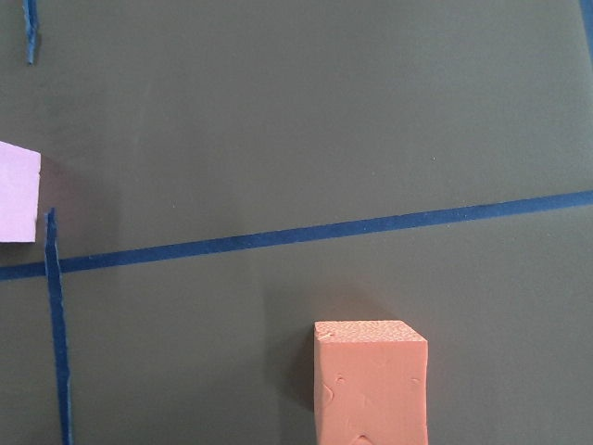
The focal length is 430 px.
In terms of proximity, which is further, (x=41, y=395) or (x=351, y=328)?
(x=41, y=395)

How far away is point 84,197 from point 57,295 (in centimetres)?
6.9

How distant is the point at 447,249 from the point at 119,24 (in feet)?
0.910

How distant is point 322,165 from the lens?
297 millimetres

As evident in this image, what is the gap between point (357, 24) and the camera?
0.303 meters

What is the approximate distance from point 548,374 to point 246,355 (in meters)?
0.204

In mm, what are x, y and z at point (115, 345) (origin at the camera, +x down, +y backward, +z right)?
(81, -290, -122)

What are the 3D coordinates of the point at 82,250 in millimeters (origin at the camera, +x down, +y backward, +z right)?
(18, -294, -147)

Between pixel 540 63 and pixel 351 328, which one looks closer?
pixel 351 328

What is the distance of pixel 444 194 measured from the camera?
29.6 centimetres

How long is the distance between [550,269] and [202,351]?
243 mm

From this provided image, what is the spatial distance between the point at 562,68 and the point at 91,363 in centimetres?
38.3

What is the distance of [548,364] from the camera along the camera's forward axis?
29.0 centimetres

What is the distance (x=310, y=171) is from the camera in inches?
11.69

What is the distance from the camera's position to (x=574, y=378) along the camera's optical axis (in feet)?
0.949

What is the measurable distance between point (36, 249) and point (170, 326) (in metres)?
0.106

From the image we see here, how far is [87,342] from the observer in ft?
0.953

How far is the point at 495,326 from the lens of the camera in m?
0.291

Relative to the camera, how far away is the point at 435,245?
29.4 cm

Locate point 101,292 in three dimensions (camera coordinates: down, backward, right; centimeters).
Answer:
(4.6, -29.3, -13.3)

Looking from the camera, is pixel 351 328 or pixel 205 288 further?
pixel 205 288
